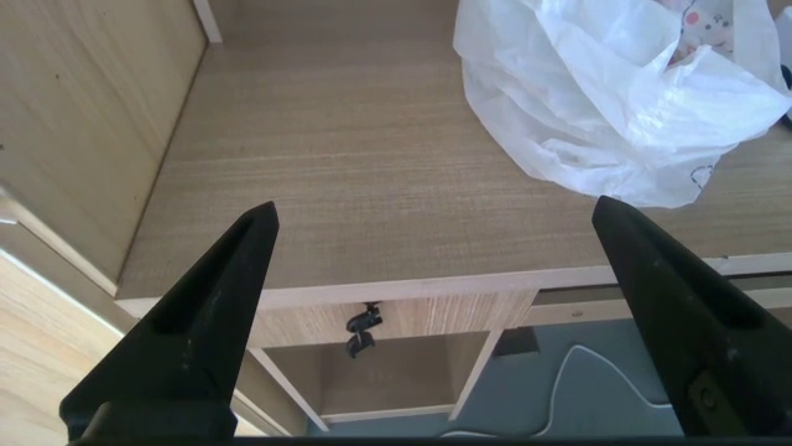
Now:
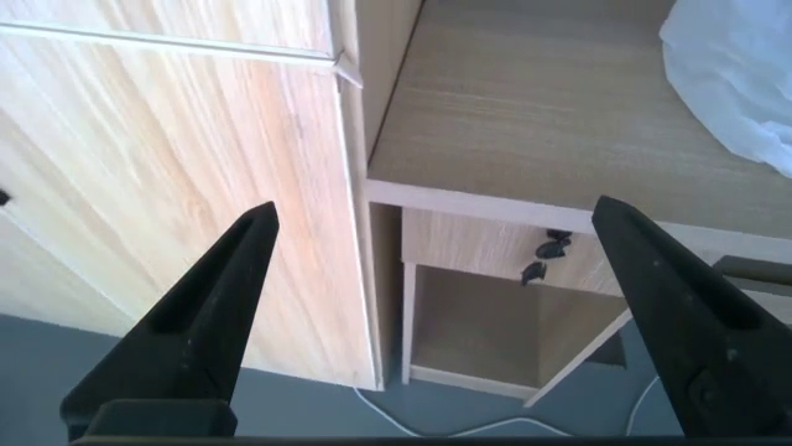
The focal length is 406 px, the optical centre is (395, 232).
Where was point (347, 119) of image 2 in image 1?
[27, 255]
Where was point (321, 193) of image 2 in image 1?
[65, 326]
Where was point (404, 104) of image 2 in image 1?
[170, 185]
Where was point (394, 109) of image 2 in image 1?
[158, 194]
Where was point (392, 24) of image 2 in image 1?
[117, 102]
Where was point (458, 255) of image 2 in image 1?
[285, 334]
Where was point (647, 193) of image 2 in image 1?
[443, 243]
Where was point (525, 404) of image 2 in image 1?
[450, 417]
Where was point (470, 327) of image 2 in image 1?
[378, 357]
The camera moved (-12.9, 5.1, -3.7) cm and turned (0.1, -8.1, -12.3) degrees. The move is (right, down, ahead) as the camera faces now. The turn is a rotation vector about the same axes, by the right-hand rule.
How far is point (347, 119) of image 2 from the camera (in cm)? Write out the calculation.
Same point in image 1: (27, 255)
Lens distortion: small
Corrected for the turn = (27, 255) rotated by (-0.1, 8.1, 12.3) degrees = (123, 188)
Disparity in x = 123 - 347 = -224 px
Pixels from centre = 123 - 395 = -272 px
Depth = (focal length * move right - pixels from centre * move ahead) / disparity = (406 * (-12.9) - (-272) * (-3.7)) / (-224) = (-5237.4 - 1006.4) / (-224) = -6243.8 / (-224) = 27.9 cm
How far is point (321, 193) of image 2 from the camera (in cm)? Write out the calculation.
Same point in image 1: (65, 326)
Lens distortion: small
Corrected for the turn = (65, 326) rotated by (-0.1, 8.1, 12.3) degrees = (140, 258)
Disparity in x = 140 - 321 = -181 px
Pixels from centre = 140 - 395 = -255 px
Depth = (focal length * move right - pixels from centre * move ahead) / disparity = (406 * (-12.9) - (-255) * (-3.7)) / (-181) = (-5237.4 - 943.5) / (-181) = -6180.9 / (-181) = 34.1 cm
